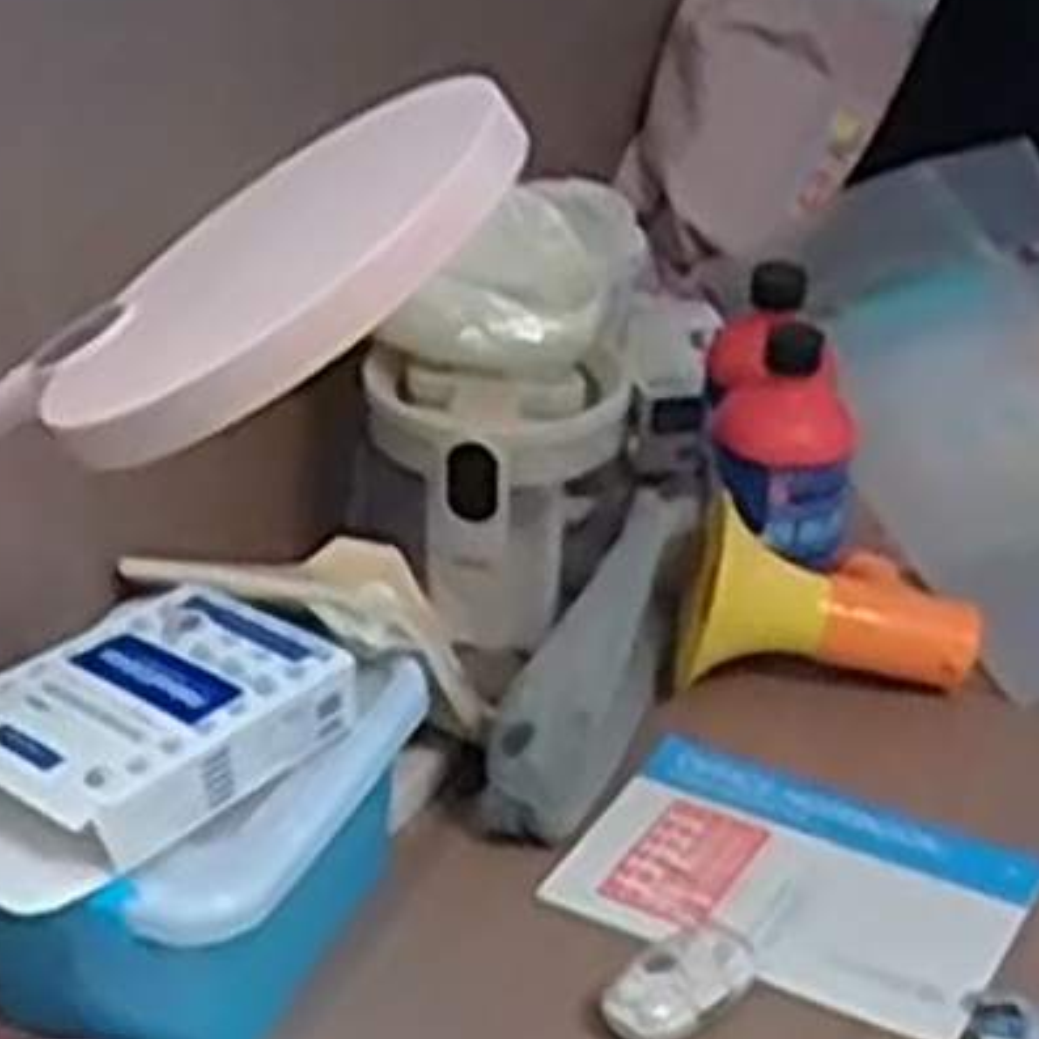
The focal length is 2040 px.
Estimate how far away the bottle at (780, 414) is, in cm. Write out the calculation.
Opposite edges: (783, 260), (781, 557)
Actual span ≈ 15.1 cm
Span in the image = √((783 − 781)² + (557 − 260)²) = 297 px
Depth = focal length × actual span ÷ span in the image = 2040 × 15.1 ÷ 297 = 103.7 cm
